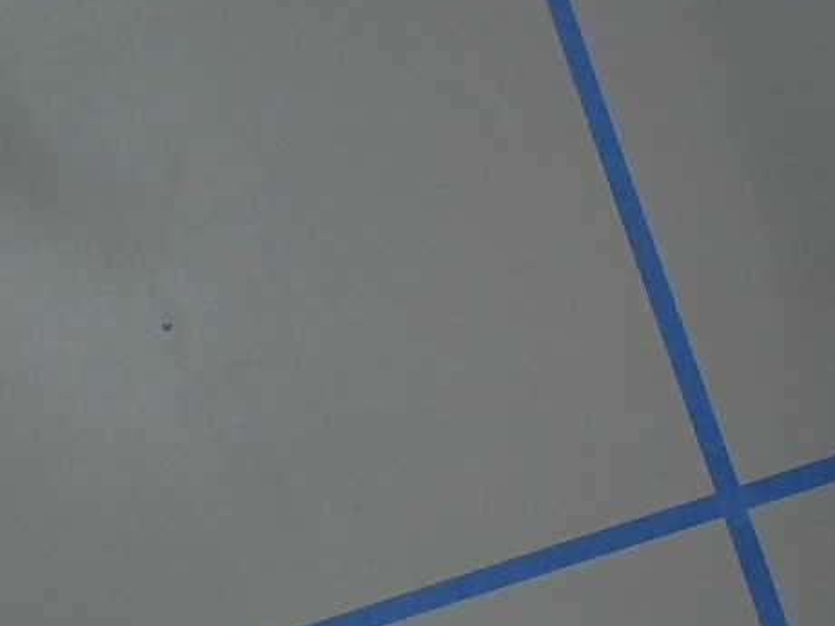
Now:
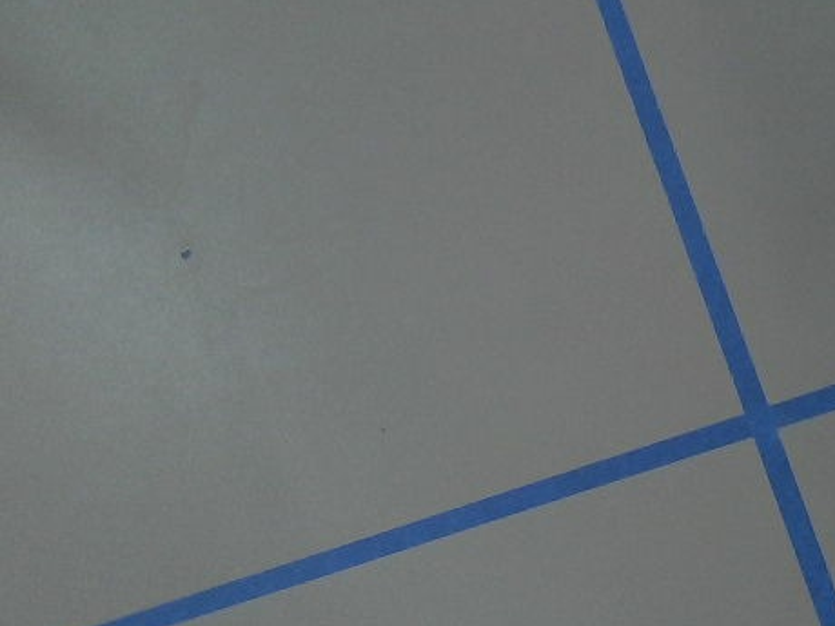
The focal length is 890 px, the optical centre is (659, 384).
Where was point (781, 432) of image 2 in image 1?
[752, 513]
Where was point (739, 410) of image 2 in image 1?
[710, 490]
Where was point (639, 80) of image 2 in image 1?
[614, 156]
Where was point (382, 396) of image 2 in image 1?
[358, 471]
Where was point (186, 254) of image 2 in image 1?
[167, 327]
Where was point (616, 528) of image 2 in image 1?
[587, 607]
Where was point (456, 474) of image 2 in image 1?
[430, 550]
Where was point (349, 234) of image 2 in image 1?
[327, 309]
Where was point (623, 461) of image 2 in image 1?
[595, 540]
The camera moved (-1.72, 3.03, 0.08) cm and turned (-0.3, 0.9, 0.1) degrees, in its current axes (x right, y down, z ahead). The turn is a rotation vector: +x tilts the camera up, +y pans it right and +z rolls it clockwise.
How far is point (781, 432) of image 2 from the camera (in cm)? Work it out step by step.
Match in image 1: (752, 513)
Lens distortion: small
With the camera's turn undone = (752, 513) rotated by (0.3, -0.9, -0.1) degrees = (738, 508)
Shift in y = 508 - 432 = 76 px
Pixels from centre = 508 - 384 = 124 px
Depth = (focal length * move down - pixels from centre * move ahead) / shift = (890 * 3.03 - 124 * 0.08) / 76 = (2696.7 - 9.92) / 76 = 2686.78 / 76 = 35.4 cm
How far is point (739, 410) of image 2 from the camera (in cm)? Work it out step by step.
Match in image 1: (710, 490)
Lens distortion: small
With the camera's turn undone = (710, 490) rotated by (0.3, -0.9, -0.1) degrees = (696, 485)
Shift in y = 485 - 410 = 75 px
Pixels from centre = 485 - 384 = 101 px
Depth = (focal length * move down - pixels from centre * move ahead) / shift = (890 * 3.03 - 101 * 0.08) / 75 = (2696.7 - 8.08) / 75 = 2688.62 / 75 = 35.8 cm
